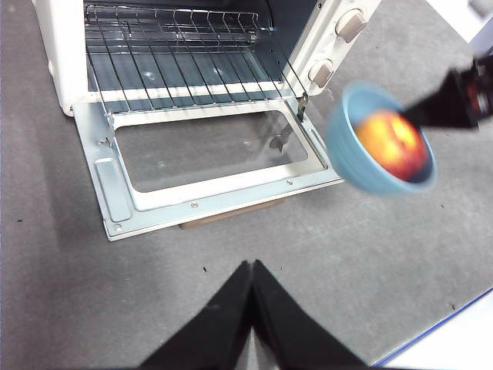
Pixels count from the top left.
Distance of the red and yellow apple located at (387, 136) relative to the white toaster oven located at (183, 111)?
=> 235 mm
